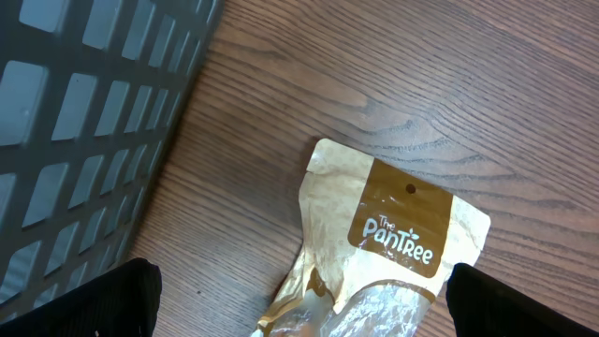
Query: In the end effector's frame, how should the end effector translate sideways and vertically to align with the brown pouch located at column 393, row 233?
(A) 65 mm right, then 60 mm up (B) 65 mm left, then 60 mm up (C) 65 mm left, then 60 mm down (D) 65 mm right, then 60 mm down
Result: (D) 65 mm right, then 60 mm down
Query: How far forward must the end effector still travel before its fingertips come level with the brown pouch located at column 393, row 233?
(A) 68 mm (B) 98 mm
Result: (B) 98 mm
